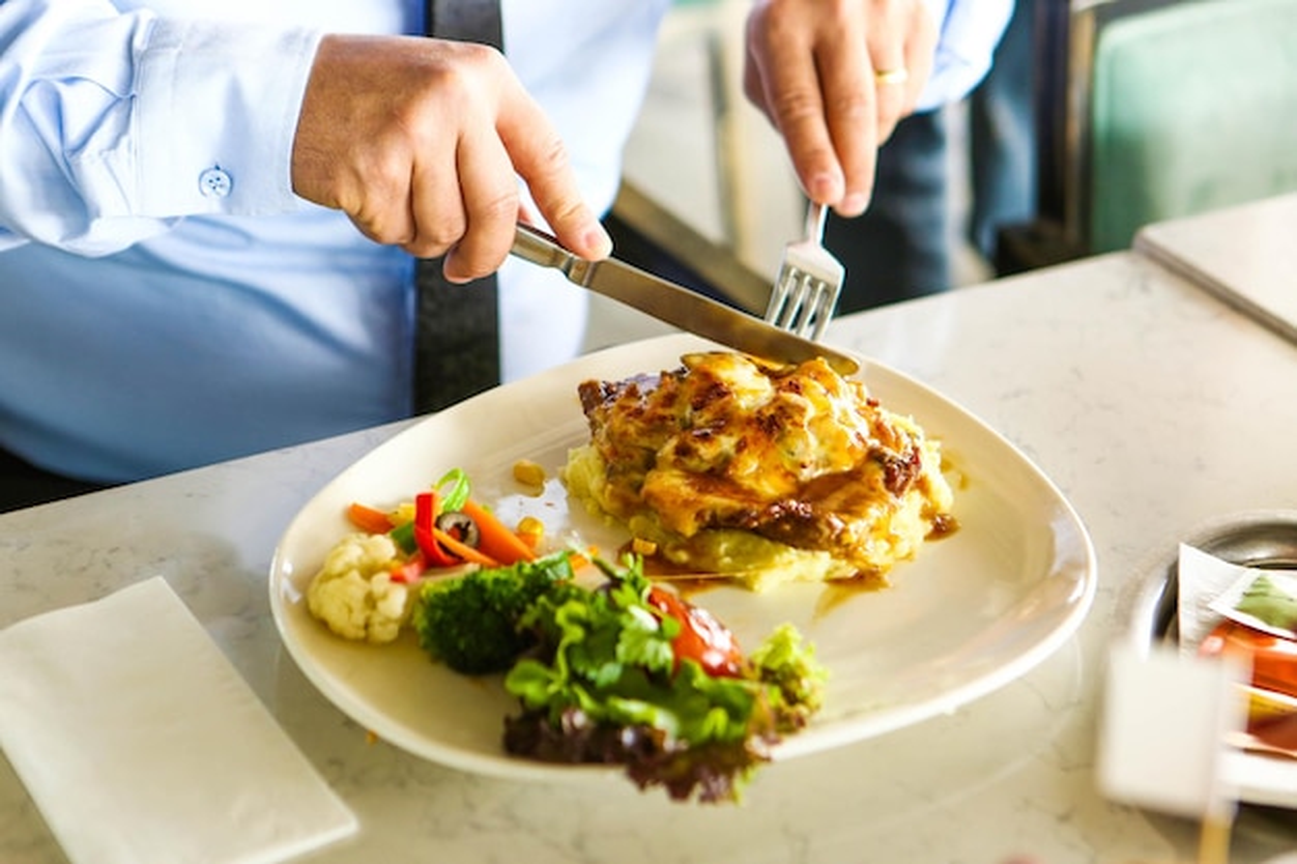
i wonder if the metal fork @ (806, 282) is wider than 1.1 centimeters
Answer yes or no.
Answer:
Yes
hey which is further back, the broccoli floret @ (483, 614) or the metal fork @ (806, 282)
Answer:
The metal fork
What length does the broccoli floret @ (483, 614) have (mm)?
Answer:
~56 millimeters
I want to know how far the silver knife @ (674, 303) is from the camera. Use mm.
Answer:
~902 millimeters
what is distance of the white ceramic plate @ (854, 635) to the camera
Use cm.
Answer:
~80.9 centimeters
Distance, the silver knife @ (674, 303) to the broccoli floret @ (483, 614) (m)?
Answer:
~0.183 meters
